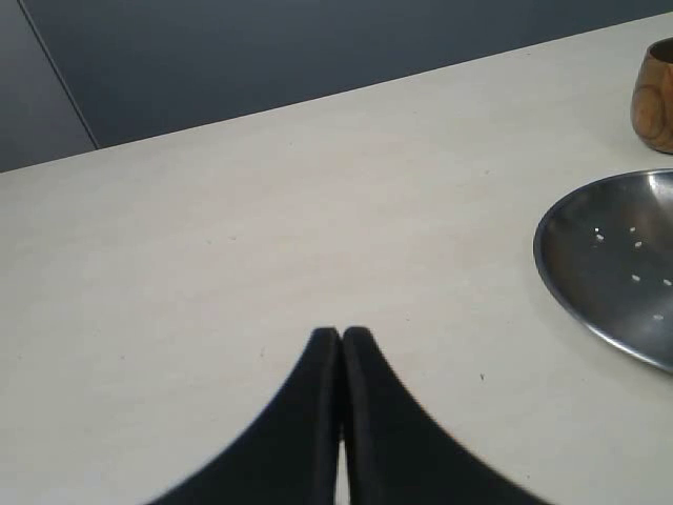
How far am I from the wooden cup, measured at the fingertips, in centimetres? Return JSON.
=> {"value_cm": 39.6}
